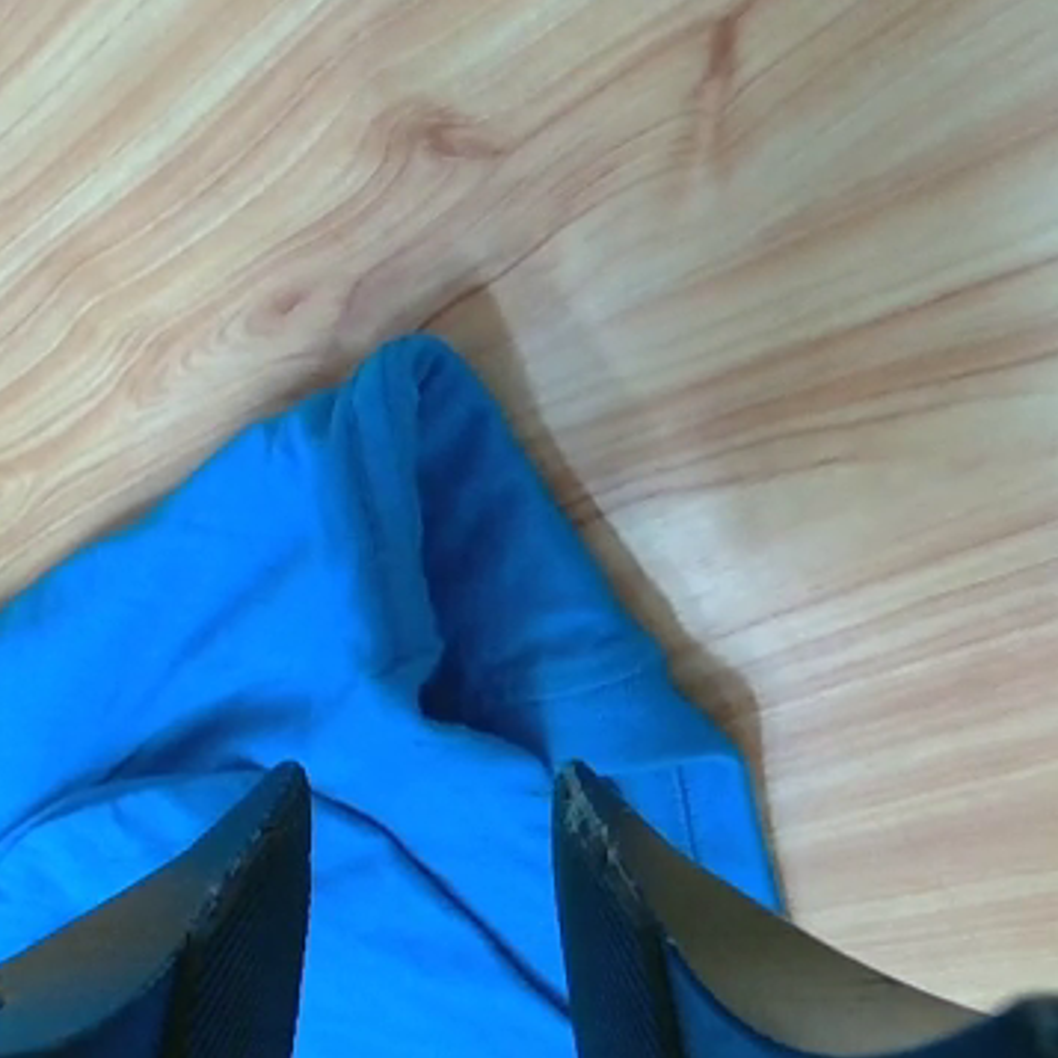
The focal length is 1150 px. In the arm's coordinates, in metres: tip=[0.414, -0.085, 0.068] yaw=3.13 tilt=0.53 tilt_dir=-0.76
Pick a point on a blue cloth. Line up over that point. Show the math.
Blue cloth: pixel (366, 600)
Going straight down, the gripper lands at: (541, 636)
Error right in the image ≈ -0.028 m
Error up in the image ≈ 0.004 m
Image right, in the arm's axes = (cos(yaw), sin(yaw)) = (cos(3.13), sin(3.13)) = (-1.000, 0.012)
Image up, in the arm's axes = (-sin(yaw), cos(yaw)) = (-0.012, -1.000)
Move = error right × image right + error up × image up = -0.028 × (-1.000, 0.012) + 0.004 × (-0.012, -1.000) = (0.028, -0.004) m
New position = tip + move = (0.414, -0.085) + (0.028, -0.004) = (0.442, -0.089) m
Distance to move = √(0.028² + (-0.004)²) = 0.028 m
Lined up to begin with (within 0.02 m)? 0.028 ≥ 0.02, so no
